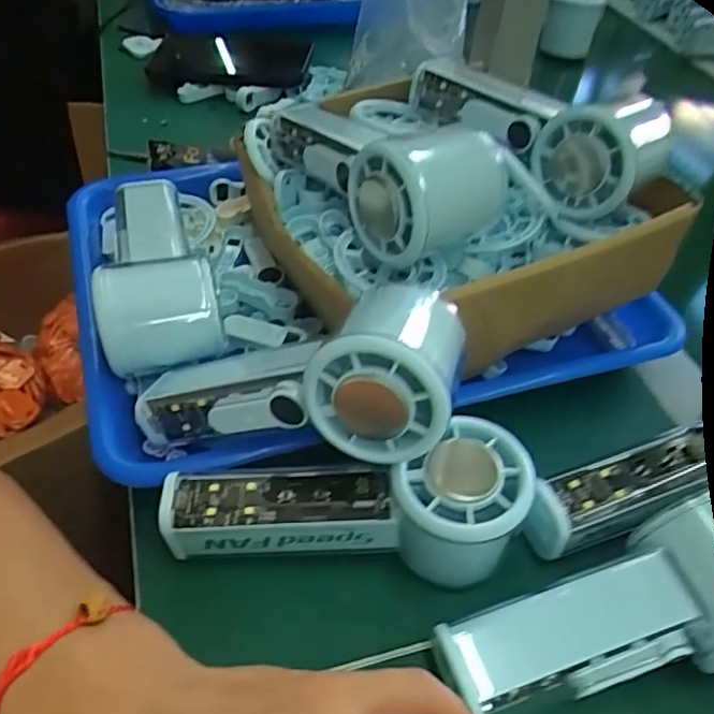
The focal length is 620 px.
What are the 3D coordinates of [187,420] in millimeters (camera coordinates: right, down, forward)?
(-81, 30, 295)

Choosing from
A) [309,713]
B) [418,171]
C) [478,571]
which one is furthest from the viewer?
[418,171]

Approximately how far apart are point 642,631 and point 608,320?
0.199m

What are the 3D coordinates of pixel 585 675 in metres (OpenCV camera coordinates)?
(0.087, 0.122, 0.234)

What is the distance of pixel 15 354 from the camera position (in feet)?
2.187

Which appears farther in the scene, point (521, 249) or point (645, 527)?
point (521, 249)

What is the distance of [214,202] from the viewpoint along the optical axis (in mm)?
439

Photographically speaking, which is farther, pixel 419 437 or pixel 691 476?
pixel 691 476

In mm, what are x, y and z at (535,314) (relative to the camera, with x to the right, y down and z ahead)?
(92, -22, 324)

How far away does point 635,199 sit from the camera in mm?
350

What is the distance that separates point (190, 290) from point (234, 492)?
107mm

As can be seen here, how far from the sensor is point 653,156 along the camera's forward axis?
34.0 centimetres

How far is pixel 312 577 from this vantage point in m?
0.287

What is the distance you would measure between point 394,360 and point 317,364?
0.097ft

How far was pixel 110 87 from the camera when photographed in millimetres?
626

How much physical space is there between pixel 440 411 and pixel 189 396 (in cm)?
12.4

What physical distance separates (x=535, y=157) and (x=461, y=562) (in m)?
0.222

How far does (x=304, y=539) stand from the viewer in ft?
0.864

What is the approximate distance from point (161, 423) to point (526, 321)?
192mm

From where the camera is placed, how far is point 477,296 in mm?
289

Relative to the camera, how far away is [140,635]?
19.9cm

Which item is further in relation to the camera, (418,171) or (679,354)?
(679,354)

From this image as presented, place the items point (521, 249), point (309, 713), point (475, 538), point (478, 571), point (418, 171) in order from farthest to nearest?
point (521, 249) → point (418, 171) → point (478, 571) → point (475, 538) → point (309, 713)
